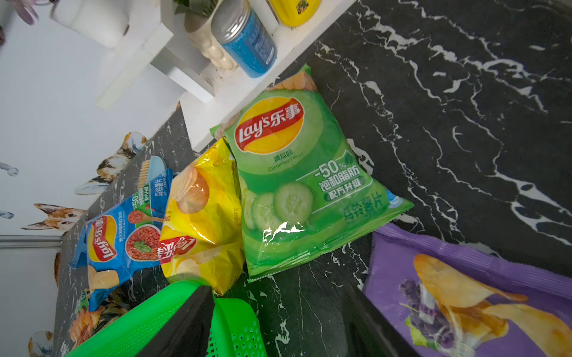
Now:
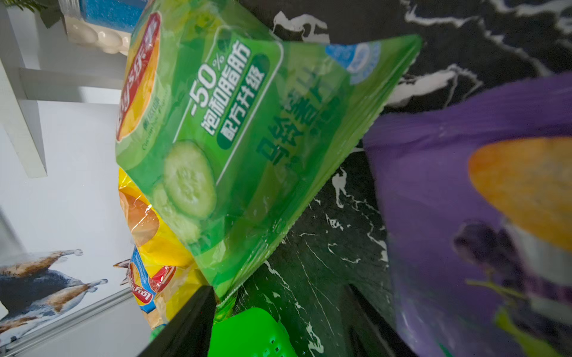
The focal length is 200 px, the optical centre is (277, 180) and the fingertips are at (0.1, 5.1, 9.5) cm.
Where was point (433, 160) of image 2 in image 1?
[402, 250]
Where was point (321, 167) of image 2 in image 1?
[357, 230]
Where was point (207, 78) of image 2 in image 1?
[332, 167]
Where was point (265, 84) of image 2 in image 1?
[359, 188]
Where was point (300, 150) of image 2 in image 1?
[356, 219]
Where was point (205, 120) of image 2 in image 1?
[322, 183]
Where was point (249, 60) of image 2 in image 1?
[357, 175]
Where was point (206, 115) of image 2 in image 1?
[324, 181]
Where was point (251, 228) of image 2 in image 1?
[310, 242]
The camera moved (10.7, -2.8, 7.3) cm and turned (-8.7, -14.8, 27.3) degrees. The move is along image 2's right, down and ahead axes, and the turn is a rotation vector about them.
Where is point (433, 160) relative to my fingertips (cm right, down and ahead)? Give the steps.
In image 1: (402, 250)
Lens distortion: small
Corrected for the turn = (402, 250) rotated by (8.7, 14.8, -27.3) degrees = (502, 139)
Shift in x = 502 - 433 = 69 px
Pixels from centre = 502 - 277 = 225 px
Depth = (focal length * move right - pixels from centre * move ahead) / shift = (200 * 10.7 - 225 * 7.3) / 69 = (2140 - 1642.5) / 69 = 497.5 / 69 = 7.2 cm
Right of the camera = (x - centre x) * depth / focal length = (433 - 277) * 7.2 / 200 = 5.6 cm
Down from the camera = (y - centre y) * depth / focal length = (160 - 180) * 7.2 / 200 = -0.7 cm
Offset = (right, down, depth) - fingertips = (5.6, -0.7, 7.2) - (0.1, 5.1, 9.5) = (5.5, -5.8, -2.3) cm
Between the fingers? no
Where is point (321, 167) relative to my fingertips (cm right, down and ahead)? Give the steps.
In image 1: (357, 230)
Lens distortion: small
Corrected for the turn = (357, 230) rotated by (8.7, 14.8, -27.3) degrees = (432, 144)
Shift in x = 432 - 321 = 111 px
Pixels from centre = 432 - 277 = 155 px
Depth = (focal length * move right - pixels from centre * move ahead) / shift = (200 * 10.7 - 155 * 7.3) / 111 = (2140 - 1131.5) / 111 = 1008.5 / 111 = 9.1 cm
Right of the camera = (x - centre x) * depth / focal length = (321 - 277) * 9.1 / 200 = 2.0 cm
Down from the camera = (y - centre y) * depth / focal length = (167 - 180) * 9.1 / 200 = -0.6 cm
Offset = (right, down, depth) - fingertips = (2.0, -0.6, 9.1) - (0.1, 5.1, 9.5) = (1.9, -5.7, -0.4) cm
Between the fingers? no
